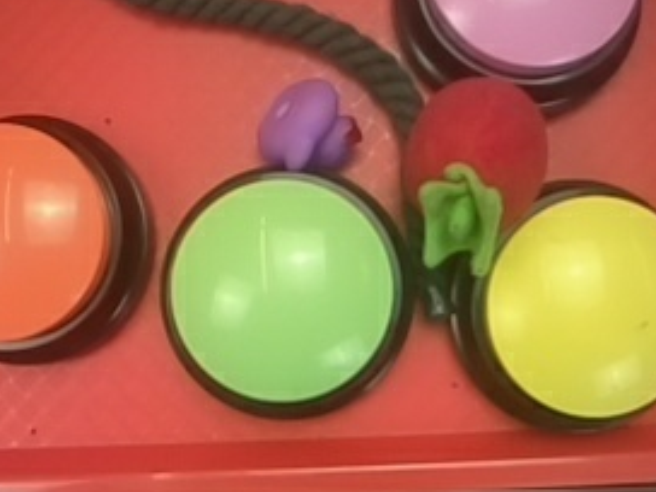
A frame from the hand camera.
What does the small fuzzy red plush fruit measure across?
Approximately 43 millimeters.
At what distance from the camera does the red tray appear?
Approximately 278 millimeters.
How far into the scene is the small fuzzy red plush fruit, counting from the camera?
Approximately 234 millimeters.
